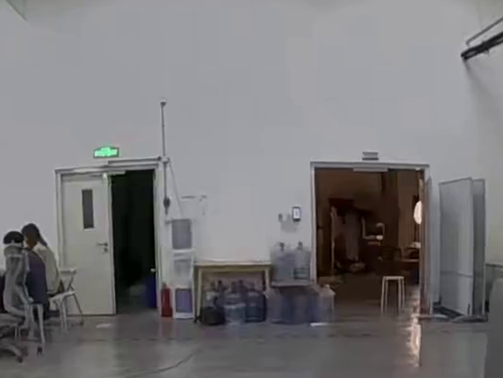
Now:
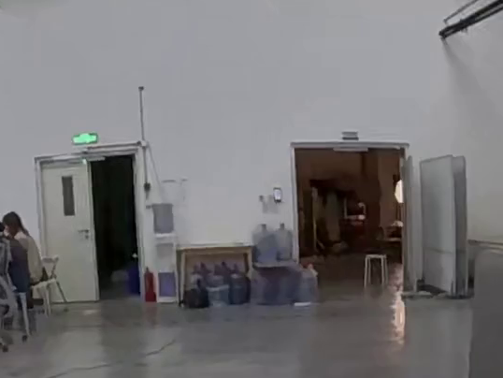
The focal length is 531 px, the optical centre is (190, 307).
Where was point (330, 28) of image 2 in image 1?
[352, 48]
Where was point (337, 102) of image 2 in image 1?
[357, 121]
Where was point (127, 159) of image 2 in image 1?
[148, 174]
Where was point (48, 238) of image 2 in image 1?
[66, 250]
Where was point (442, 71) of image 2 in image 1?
[464, 93]
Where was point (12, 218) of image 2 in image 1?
[31, 230]
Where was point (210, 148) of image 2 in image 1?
[231, 165]
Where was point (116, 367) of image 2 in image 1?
out of view
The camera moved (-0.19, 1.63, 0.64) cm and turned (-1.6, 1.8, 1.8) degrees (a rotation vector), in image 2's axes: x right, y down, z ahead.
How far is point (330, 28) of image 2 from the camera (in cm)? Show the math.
Match in image 1: (352, 48)
Lens distortion: too large to triangulate
Depth by eye ≈ 664.1 cm
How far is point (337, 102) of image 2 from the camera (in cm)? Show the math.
Match in image 1: (357, 121)
Lens distortion: too large to triangulate
Depth by eye ≈ 682.2 cm
